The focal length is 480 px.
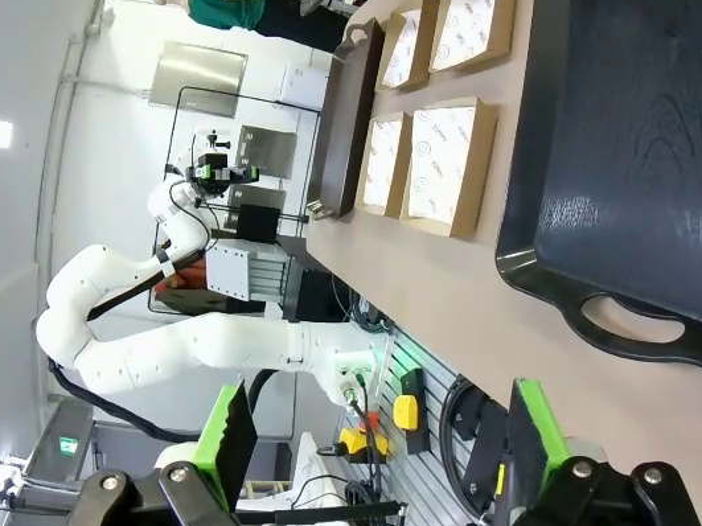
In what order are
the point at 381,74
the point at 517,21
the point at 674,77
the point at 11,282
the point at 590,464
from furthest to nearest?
the point at 11,282
the point at 381,74
the point at 517,21
the point at 674,77
the point at 590,464

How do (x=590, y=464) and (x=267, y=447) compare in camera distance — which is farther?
(x=267, y=447)

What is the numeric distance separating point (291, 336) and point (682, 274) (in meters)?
0.83

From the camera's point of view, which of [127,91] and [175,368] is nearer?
[175,368]

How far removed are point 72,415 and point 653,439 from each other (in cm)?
476.1

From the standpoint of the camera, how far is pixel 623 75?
0.965ft

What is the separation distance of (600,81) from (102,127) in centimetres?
431.5

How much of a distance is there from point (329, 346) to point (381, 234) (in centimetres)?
36.7

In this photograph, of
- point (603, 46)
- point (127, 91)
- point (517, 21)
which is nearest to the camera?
point (603, 46)

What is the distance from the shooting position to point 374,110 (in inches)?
31.93

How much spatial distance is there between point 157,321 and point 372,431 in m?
3.61

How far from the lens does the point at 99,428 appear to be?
3.84 m

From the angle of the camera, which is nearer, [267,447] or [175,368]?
[175,368]

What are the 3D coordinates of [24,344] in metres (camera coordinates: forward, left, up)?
(3.302, 2.716, -0.675)

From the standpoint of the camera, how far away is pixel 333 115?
1019 mm

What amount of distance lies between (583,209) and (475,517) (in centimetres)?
50.1

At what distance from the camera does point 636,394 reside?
26.9 cm

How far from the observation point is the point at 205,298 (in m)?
3.93

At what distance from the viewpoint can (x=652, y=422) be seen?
0.25 meters

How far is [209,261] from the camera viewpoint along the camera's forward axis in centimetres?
213.5

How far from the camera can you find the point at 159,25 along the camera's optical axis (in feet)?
12.29

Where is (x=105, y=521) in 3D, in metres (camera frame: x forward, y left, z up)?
(0.083, 0.054, -0.056)

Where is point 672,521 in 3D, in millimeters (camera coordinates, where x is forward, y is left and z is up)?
(70, -63, -52)
